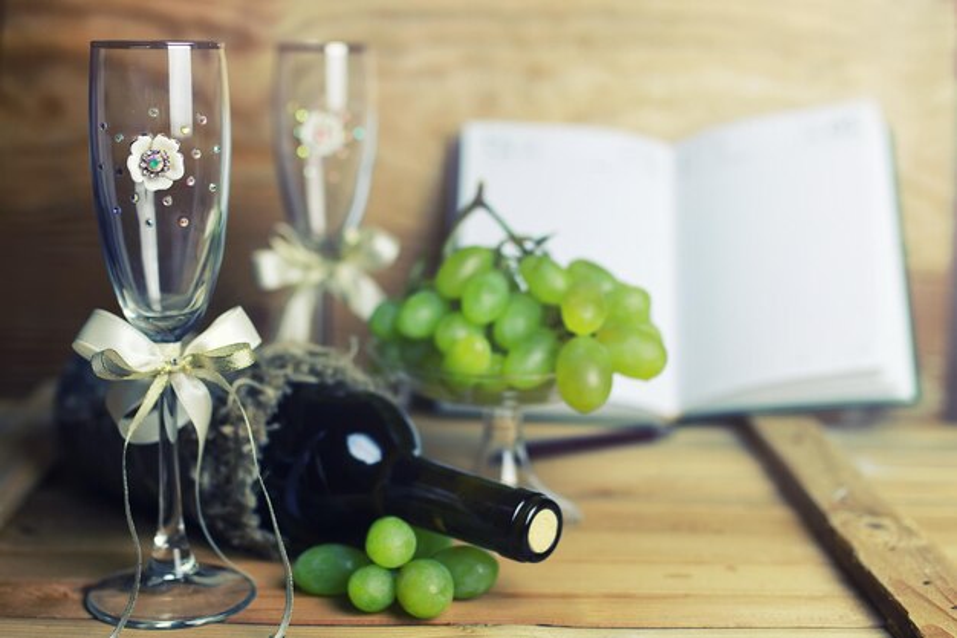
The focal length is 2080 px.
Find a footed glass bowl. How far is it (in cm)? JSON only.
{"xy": [496, 419], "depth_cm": 100.1}
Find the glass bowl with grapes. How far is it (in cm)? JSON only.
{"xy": [515, 338], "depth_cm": 93.7}
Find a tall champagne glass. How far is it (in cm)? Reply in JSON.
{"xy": [164, 271], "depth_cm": 83.4}
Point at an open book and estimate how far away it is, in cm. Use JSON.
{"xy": [728, 248], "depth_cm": 117.7}
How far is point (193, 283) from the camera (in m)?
0.842
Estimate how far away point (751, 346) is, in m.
1.155
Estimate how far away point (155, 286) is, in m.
0.836
